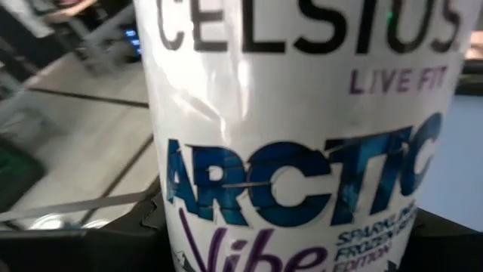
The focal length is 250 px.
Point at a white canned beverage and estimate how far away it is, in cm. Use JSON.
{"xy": [300, 86], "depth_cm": 4.1}
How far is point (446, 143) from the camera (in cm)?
37.1
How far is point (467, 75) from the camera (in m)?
0.41
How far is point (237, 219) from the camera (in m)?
0.05
